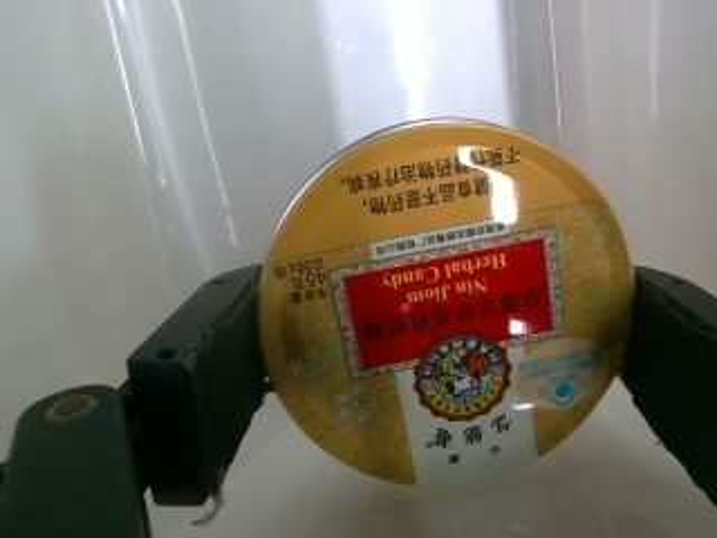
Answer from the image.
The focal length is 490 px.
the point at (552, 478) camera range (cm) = 20.6
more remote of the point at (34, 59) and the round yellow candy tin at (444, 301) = point at (34, 59)
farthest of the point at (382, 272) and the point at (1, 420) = point at (1, 420)
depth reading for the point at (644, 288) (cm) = 8.3
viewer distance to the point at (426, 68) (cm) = 17.0
